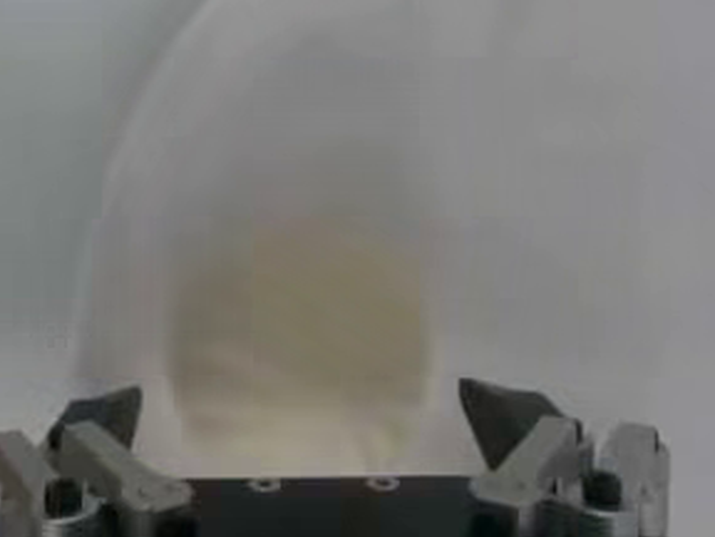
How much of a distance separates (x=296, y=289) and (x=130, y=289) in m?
0.052

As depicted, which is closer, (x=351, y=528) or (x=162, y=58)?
(x=351, y=528)

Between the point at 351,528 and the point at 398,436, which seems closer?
the point at 351,528

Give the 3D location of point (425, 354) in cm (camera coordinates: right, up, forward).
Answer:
(2.1, -2.7, 27.3)

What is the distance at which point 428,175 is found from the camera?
0.872 ft

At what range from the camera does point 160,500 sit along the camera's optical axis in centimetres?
15.2

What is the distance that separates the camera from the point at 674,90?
0.283 metres

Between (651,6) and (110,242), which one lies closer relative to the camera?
(110,242)

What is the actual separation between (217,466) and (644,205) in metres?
0.165

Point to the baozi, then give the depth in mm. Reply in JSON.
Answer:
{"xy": [299, 326], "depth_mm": 259}

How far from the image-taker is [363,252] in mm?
263

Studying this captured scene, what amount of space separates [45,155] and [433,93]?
0.123 metres

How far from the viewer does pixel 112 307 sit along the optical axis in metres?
0.234

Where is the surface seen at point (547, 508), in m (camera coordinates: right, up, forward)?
(0.036, -0.046, 0.166)

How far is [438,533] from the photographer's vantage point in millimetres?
158

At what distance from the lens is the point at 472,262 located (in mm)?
274

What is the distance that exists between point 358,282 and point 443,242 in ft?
0.102

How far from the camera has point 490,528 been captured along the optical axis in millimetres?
161
